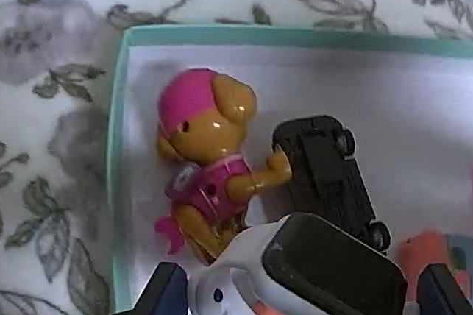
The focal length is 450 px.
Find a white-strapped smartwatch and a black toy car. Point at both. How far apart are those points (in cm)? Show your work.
White-strapped smartwatch: pixel (299, 266), depth ~ 10.0 cm
Black toy car: pixel (327, 186), depth ~ 18.7 cm
Difference in the image plane ~ 1.7 cm
Depth difference = 18.7 - 10.0 = 8.7 cm
Total distance = sqrt(difference in the image plane**2 + depth difference**2) = sqrt(1.7**2 + 8.7**2) = 8.9 cm
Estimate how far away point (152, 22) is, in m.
0.223
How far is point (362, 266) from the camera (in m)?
0.107
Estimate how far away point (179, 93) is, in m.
0.172
